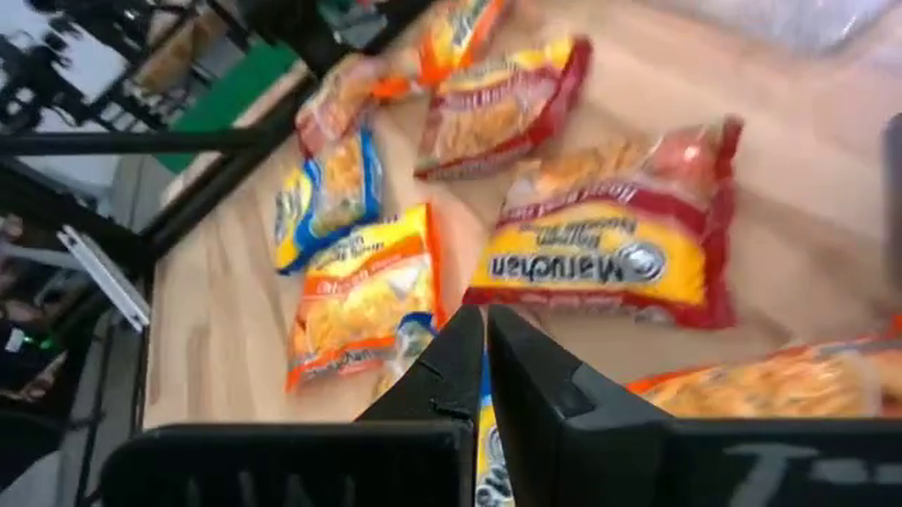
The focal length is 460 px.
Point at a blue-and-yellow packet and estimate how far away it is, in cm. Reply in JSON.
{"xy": [330, 196], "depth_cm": 39.2}
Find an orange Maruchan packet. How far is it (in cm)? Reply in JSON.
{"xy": [371, 283], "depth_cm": 31.7}
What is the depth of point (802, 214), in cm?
22.0
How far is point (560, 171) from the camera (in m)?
0.28
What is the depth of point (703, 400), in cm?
18.1
